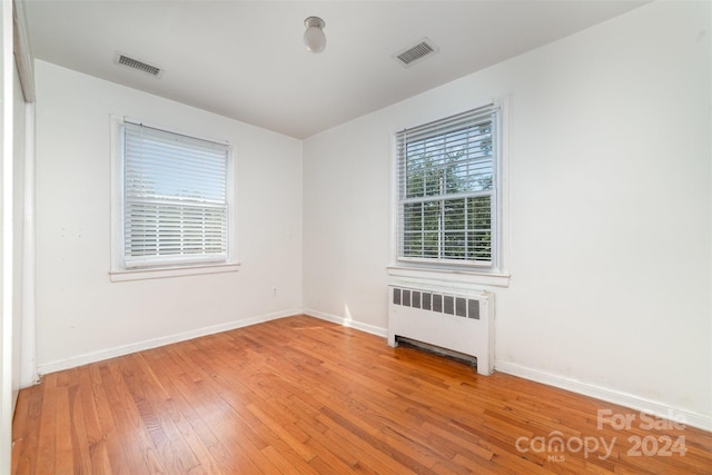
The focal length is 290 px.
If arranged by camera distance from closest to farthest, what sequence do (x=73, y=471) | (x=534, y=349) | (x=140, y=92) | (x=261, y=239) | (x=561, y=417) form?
(x=73, y=471), (x=561, y=417), (x=534, y=349), (x=140, y=92), (x=261, y=239)

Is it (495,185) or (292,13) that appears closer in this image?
(292,13)

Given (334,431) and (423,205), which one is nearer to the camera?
(334,431)

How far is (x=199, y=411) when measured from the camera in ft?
6.59

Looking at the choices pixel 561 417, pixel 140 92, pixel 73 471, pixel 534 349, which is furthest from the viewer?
pixel 140 92

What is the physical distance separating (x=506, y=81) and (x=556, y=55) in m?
0.38

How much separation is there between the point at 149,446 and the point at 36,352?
173 cm

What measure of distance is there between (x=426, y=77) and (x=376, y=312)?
2.63 m

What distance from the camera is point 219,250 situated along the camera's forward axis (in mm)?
3707

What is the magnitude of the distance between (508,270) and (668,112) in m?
1.48

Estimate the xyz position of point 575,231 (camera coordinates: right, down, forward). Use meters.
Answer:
(1.71, -0.04, 2.25)

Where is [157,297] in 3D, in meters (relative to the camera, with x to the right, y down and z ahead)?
(-2.18, 0.66, 3.17)

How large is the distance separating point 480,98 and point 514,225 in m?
1.23

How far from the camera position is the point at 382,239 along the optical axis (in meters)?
3.54

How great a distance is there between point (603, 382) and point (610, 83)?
2179 mm

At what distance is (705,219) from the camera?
5.90 ft

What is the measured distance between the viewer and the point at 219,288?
12.0 feet

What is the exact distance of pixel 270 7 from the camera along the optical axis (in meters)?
1.96

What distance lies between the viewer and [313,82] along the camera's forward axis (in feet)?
9.50

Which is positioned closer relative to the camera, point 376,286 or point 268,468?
point 268,468

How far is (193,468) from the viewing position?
59.5 inches

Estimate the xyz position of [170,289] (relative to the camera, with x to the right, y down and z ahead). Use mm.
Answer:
(-2091, 590, 3262)

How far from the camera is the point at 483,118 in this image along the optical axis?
2.71 m
